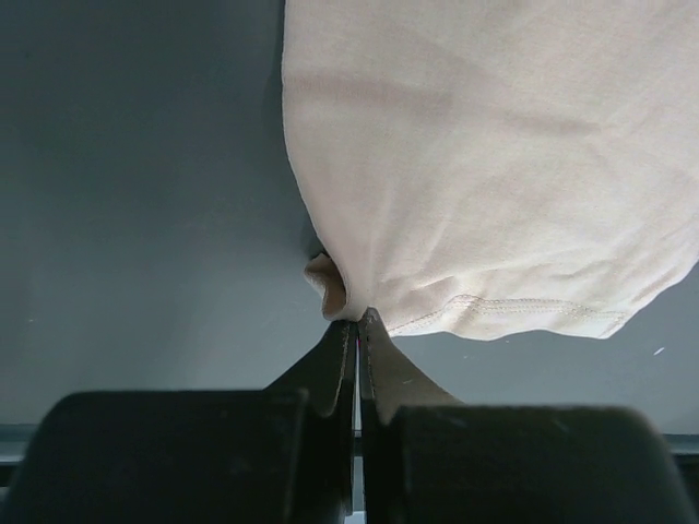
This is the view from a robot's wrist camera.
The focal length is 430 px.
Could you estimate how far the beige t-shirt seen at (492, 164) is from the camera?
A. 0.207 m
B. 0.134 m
B
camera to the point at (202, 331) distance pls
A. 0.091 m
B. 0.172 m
B
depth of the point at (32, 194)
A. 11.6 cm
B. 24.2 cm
A
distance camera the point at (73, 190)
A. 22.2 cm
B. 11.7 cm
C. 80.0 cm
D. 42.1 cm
B
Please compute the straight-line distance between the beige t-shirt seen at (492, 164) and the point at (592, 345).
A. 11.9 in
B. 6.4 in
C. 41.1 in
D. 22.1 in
B
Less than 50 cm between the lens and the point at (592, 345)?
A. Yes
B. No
A
